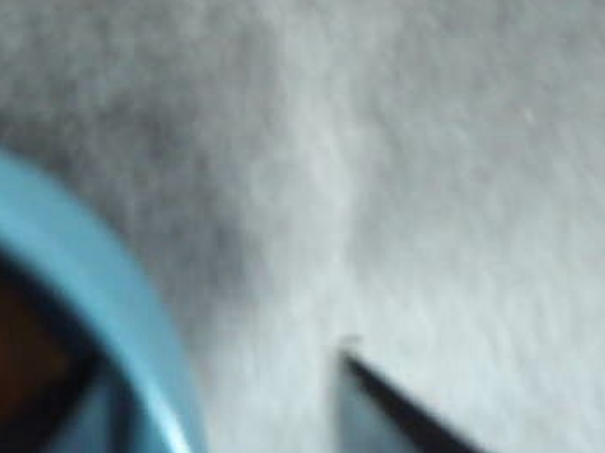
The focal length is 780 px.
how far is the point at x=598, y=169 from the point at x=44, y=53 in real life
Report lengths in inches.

4.1 in.

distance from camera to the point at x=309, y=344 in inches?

6.4 in.

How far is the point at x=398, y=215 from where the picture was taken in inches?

6.0 in.

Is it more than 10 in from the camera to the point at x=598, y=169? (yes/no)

No.

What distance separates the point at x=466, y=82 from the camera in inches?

5.6 in.

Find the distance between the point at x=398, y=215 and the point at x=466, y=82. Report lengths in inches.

1.1 in.

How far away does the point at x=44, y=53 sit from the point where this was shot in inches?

5.6 in.

